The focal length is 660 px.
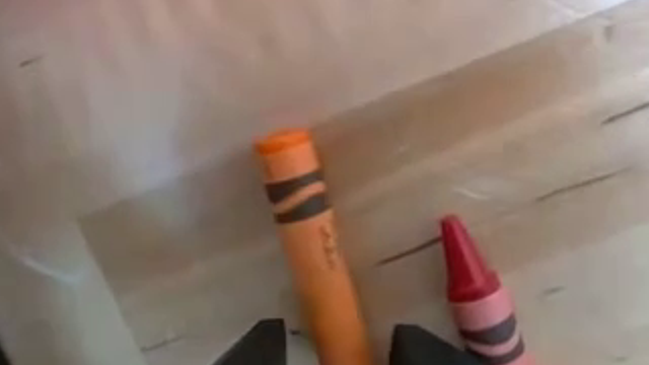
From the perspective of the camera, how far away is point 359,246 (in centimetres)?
10.8

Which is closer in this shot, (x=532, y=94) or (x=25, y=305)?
(x=532, y=94)

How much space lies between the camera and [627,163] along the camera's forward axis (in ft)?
0.318

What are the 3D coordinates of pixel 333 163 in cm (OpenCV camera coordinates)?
(0.1, -0.3, 10.5)

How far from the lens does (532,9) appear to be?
0.310 feet

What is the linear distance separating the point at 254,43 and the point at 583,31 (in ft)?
0.155

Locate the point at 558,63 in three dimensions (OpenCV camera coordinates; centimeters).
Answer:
(3.2, -1.6, 9.6)

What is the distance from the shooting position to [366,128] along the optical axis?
103 mm

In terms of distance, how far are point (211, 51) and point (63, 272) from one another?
0.170ft

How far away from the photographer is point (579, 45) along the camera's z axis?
0.310ft

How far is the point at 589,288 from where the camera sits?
0.336 ft

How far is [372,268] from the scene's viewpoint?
0.108m

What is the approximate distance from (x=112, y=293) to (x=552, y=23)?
3.41 inches

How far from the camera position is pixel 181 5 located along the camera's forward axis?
0.104m

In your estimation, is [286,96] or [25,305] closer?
[286,96]

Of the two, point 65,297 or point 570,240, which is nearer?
point 570,240

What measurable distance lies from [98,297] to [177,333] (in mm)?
17

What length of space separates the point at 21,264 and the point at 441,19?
8.8cm

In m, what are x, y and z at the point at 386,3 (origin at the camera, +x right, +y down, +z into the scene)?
(0.009, -0.026, 0.098)

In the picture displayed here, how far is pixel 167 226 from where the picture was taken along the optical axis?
0.375 feet
